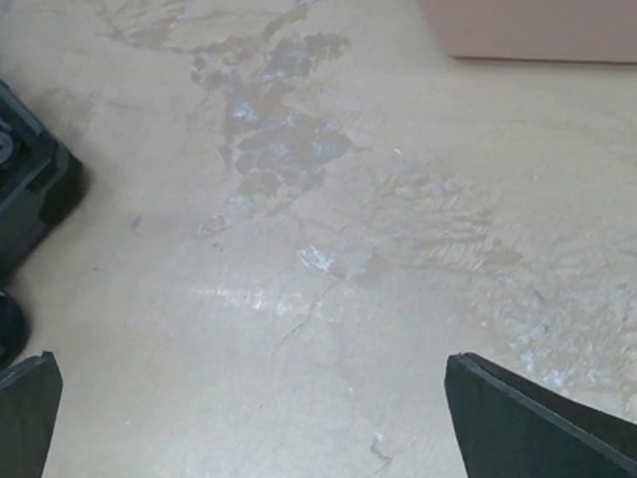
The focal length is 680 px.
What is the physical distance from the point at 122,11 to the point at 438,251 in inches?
14.49

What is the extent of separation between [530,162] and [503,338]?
103 mm

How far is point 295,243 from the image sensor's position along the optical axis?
41.8 centimetres

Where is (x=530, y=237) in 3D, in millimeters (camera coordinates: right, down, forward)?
(113, -1, 373)

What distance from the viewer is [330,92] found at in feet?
1.502

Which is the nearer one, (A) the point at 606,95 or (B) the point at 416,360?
(B) the point at 416,360

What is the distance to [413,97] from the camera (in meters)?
0.435

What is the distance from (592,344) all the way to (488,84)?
0.168 m

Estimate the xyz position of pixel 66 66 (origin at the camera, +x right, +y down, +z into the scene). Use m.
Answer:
(-0.221, -0.151, 0.567)

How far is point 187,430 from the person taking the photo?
39.1 centimetres

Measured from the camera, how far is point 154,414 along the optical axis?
40.1cm

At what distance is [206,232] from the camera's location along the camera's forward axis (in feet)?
1.457

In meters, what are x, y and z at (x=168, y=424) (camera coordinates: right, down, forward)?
(-0.088, 0.108, 0.396)

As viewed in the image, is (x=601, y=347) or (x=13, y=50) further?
(x=13, y=50)

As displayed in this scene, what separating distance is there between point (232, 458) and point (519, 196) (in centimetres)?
21.4

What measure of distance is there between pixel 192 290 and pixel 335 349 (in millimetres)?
105

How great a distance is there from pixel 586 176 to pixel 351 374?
0.167 meters

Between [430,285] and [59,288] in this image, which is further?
[59,288]

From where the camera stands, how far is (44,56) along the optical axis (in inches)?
22.97

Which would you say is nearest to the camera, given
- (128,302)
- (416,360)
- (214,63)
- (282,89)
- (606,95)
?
(416,360)

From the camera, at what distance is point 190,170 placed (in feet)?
1.542

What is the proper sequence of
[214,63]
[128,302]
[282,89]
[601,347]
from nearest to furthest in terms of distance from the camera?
[601,347] < [128,302] < [282,89] < [214,63]

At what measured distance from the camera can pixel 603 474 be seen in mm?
85
